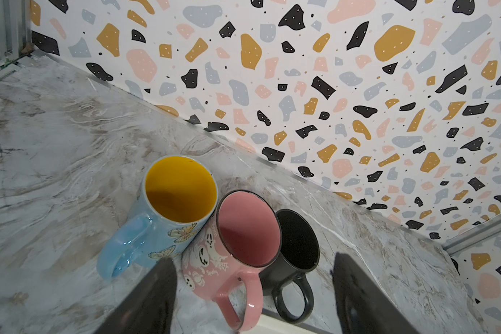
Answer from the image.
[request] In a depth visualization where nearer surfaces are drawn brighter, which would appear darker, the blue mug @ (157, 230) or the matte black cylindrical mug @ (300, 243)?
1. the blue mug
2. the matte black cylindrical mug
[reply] 2
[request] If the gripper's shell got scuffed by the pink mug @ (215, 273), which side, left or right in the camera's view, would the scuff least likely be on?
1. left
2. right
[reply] 2
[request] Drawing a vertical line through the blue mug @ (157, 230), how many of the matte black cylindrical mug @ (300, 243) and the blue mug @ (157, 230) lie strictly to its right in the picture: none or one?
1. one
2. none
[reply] 1
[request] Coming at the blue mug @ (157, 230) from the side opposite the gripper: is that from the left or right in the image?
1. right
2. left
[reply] 2
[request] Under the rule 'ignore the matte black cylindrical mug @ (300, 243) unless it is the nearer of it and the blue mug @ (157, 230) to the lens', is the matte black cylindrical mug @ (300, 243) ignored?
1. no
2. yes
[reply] 2
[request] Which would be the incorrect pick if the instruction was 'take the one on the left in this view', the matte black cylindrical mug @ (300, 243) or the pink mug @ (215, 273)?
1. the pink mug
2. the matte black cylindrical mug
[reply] 2
